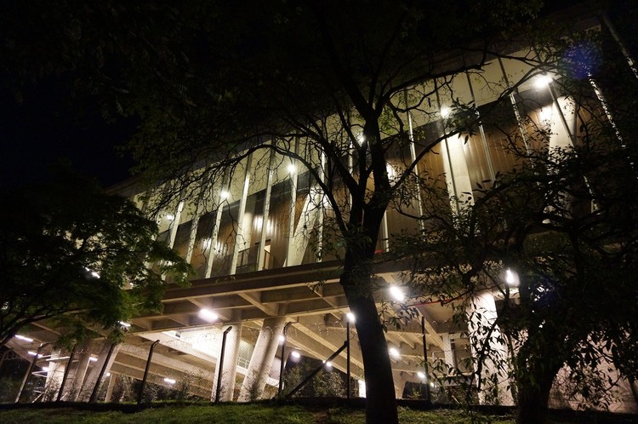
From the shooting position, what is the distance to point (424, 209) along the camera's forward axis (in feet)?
20.6

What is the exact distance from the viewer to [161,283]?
11.6 meters

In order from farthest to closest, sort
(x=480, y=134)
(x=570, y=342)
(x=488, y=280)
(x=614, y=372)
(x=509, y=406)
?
(x=480, y=134) > (x=488, y=280) > (x=614, y=372) > (x=509, y=406) > (x=570, y=342)

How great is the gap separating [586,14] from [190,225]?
64.8ft

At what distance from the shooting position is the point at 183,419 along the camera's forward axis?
8922mm

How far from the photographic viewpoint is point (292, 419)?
26.8ft

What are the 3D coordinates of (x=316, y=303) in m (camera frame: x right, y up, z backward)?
(-0.08, -3.33, -13.84)

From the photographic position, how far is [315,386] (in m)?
9.96

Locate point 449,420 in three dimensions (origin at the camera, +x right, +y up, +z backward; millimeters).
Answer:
(2594, -4132, -7543)

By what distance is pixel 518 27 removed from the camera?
7949 mm

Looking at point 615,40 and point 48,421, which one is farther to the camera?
point 48,421

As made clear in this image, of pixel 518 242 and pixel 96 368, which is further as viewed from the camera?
pixel 96 368

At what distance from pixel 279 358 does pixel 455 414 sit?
17.7 meters

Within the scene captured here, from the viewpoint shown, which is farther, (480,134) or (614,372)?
(480,134)

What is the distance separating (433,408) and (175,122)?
790cm

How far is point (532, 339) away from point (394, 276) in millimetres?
7396

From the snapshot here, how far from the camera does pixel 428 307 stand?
45.8ft

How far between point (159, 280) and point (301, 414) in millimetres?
5809

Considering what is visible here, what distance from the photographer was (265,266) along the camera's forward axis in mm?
17734

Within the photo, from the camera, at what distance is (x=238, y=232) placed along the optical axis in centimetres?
1888

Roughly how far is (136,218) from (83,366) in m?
11.6

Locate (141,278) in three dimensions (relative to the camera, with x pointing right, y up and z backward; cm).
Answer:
(-540, -203, -1157)

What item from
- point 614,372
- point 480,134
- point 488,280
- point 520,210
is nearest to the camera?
point 520,210
